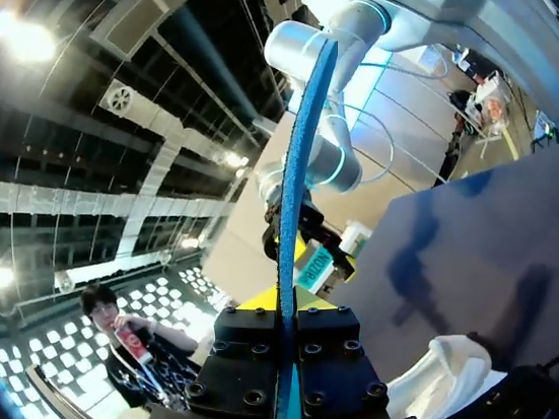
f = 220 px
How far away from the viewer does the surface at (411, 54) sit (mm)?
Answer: 1809 mm
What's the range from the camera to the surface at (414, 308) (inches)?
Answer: 13.6 in
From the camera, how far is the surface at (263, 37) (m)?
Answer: 4.533 m
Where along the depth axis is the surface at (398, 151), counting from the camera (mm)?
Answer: 1956 mm
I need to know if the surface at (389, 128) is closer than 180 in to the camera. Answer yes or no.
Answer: yes
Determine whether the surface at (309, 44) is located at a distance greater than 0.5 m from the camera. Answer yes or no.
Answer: no
